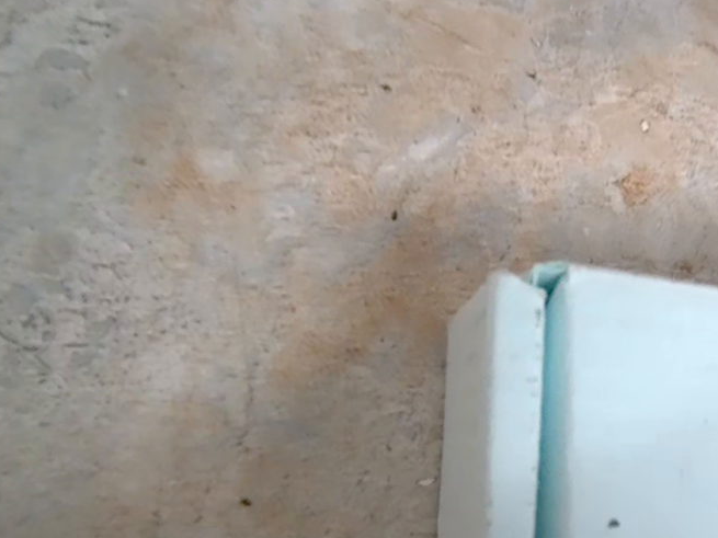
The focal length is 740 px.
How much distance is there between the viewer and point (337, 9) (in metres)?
0.14

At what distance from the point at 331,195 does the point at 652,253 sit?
0.06 metres

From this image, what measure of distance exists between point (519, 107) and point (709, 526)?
0.280ft

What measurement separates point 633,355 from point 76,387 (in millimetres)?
83

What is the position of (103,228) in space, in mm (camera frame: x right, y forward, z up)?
(-37, 129, 4)

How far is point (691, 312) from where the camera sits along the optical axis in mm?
94

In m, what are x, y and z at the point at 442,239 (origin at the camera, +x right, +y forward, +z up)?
(0.016, 0.137, 0.004)

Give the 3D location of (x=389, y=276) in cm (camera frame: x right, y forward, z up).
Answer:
(0.6, 13.4, -0.2)

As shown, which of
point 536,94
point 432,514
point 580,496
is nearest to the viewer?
point 580,496

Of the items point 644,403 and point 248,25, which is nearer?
point 644,403

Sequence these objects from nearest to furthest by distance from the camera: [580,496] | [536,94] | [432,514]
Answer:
[580,496] → [432,514] → [536,94]

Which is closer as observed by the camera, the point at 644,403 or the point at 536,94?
the point at 644,403

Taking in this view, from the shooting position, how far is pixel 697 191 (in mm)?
147

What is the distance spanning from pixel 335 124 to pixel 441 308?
34 mm

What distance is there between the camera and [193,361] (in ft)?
0.41

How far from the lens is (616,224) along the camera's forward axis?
0.14 m

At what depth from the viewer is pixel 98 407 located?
0.404ft

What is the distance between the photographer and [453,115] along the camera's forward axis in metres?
0.14

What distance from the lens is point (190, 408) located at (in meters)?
0.12

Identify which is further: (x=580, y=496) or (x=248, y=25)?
(x=248, y=25)

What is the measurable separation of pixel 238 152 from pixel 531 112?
54 millimetres

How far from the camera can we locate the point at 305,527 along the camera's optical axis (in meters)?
0.12
